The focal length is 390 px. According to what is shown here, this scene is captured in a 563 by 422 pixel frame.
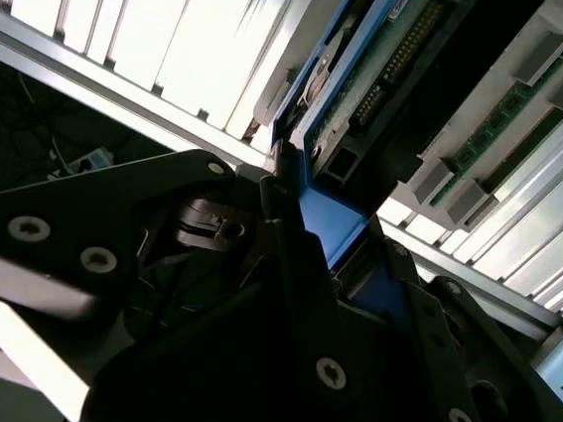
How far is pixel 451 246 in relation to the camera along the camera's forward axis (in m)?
0.364

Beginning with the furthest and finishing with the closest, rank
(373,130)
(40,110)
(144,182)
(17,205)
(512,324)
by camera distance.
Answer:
(40,110) → (512,324) → (373,130) → (144,182) → (17,205)

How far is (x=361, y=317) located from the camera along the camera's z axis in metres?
0.091

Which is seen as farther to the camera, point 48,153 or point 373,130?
point 48,153

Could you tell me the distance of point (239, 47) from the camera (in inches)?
11.38

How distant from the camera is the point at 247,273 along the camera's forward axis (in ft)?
0.325

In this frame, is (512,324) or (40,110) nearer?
(512,324)

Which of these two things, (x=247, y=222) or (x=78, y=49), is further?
(x=78, y=49)

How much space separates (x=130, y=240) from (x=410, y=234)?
0.322m

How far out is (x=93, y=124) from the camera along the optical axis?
1183 mm

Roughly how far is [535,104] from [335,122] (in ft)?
0.754

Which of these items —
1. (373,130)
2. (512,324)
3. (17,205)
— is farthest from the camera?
(512,324)

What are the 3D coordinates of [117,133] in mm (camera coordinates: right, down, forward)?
(-500, -236, 1194)

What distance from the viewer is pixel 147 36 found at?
0.948 feet

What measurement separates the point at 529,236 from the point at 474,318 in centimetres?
29.9

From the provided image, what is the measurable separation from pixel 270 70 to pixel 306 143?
0.532 feet

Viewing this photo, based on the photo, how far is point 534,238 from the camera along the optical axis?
35.5cm

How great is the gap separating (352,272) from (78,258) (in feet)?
0.285

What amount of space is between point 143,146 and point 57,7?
0.968m

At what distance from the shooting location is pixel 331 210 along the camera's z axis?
0.127 m

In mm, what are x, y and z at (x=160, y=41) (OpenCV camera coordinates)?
(-90, -126, 290)

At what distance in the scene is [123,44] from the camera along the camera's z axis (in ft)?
0.960

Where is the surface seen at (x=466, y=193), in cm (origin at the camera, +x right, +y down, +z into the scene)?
(15.2, -1.5, 32.2)
